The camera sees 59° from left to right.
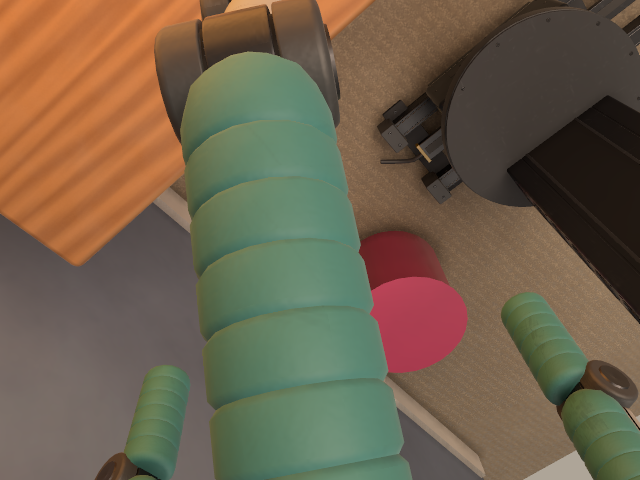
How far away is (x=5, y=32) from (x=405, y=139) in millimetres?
1044

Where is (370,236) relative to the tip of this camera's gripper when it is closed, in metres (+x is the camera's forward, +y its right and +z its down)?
(1.421, 0.142, -0.016)

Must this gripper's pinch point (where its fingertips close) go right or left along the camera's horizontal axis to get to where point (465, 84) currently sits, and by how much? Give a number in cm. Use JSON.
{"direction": "right", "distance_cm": 29.8}

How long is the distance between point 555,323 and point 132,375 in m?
0.906

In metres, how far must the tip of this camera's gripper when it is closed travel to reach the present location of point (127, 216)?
0.464

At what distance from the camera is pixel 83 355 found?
2.964ft

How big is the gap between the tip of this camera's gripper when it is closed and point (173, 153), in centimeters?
42.2

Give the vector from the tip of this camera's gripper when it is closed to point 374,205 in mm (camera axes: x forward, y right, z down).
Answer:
(1392, 151, -102)

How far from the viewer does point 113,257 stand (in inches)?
44.51

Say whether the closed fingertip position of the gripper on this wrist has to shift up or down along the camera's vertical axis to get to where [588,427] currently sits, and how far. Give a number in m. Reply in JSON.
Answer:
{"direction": "down", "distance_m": 0.042}

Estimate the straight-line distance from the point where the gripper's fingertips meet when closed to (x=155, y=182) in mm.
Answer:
437

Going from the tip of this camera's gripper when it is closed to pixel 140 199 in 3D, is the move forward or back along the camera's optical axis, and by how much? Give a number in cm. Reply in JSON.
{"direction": "forward", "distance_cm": 40.7}

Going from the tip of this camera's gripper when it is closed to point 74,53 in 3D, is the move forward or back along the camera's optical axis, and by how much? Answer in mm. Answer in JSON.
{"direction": "forward", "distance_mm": 328}

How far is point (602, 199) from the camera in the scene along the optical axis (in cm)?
101.3

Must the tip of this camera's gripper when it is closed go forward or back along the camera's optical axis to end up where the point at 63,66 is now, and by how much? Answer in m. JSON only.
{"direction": "forward", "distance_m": 0.333}

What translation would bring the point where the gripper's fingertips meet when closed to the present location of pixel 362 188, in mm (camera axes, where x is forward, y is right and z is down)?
(1361, 115, -146)

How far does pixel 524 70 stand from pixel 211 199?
48.53 inches

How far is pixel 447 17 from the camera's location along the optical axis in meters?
1.327

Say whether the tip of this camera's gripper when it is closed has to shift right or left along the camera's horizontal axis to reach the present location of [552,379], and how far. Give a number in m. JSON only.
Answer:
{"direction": "right", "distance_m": 0.065}

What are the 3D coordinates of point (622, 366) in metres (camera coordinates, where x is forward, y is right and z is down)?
(1.988, 1.068, 0.446)
